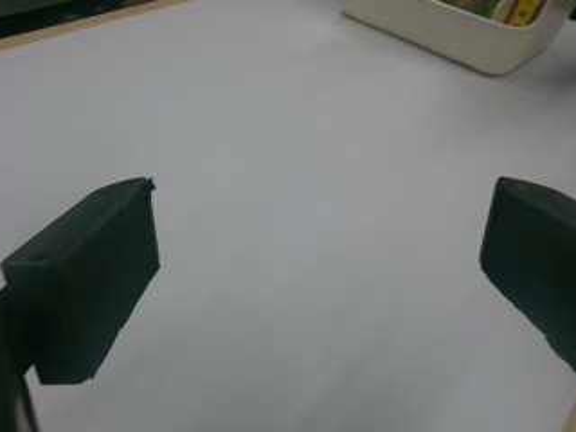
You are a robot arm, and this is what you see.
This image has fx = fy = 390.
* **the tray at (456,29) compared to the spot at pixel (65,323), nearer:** spot at pixel (65,323)
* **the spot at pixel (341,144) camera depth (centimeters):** 29.6
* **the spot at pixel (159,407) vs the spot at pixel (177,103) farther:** spot at pixel (177,103)
